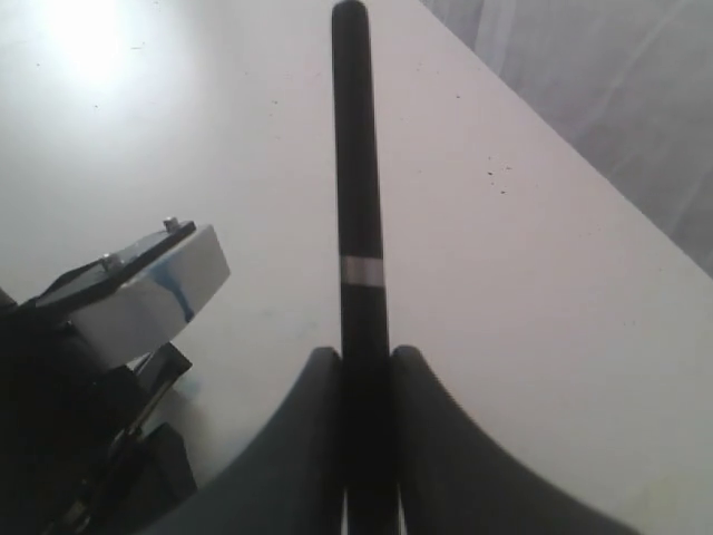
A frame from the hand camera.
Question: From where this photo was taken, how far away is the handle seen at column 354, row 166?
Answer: 11.9 centimetres

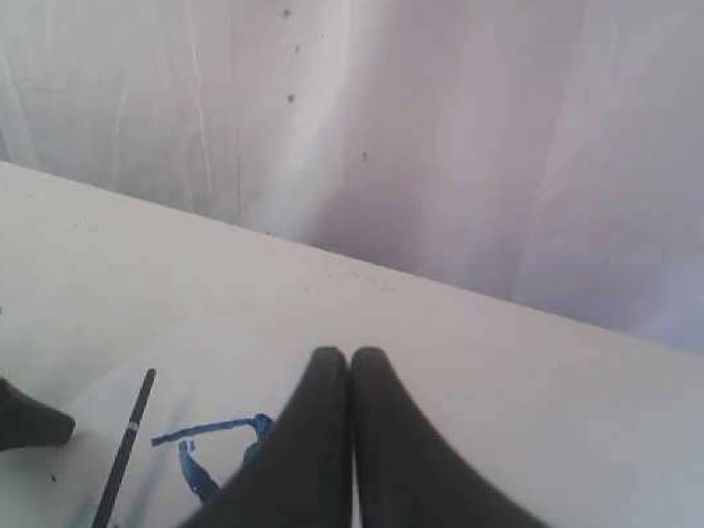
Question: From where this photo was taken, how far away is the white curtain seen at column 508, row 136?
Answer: 72.2 centimetres

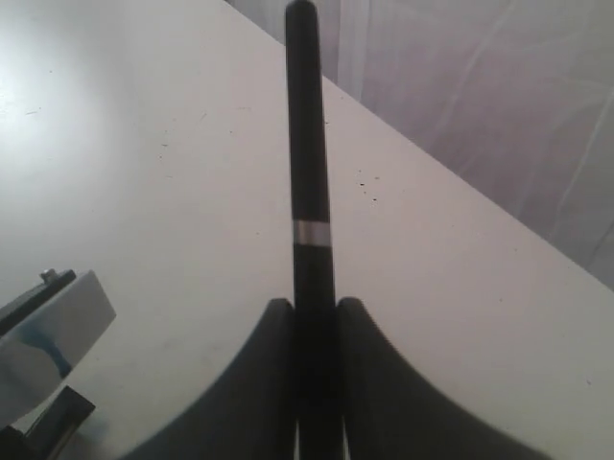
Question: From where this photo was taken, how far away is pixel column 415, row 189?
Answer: 39.6 centimetres

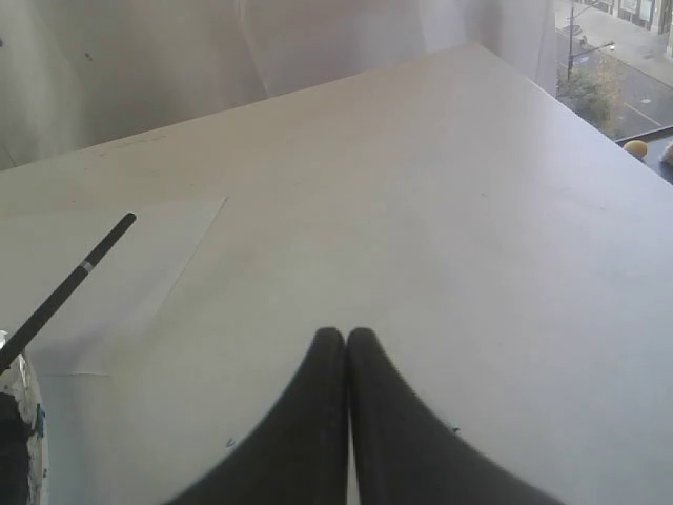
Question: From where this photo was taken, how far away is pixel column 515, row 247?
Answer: 36.5 centimetres

